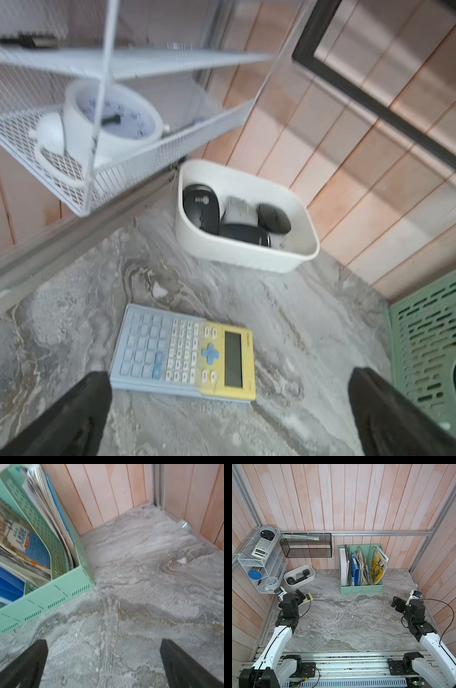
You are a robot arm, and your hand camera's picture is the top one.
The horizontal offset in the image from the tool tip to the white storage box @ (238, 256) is 1.4 cm right.
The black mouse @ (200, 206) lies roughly 30.0 cm from the fingertips.
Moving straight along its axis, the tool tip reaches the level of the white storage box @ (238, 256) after 26.9 cm.
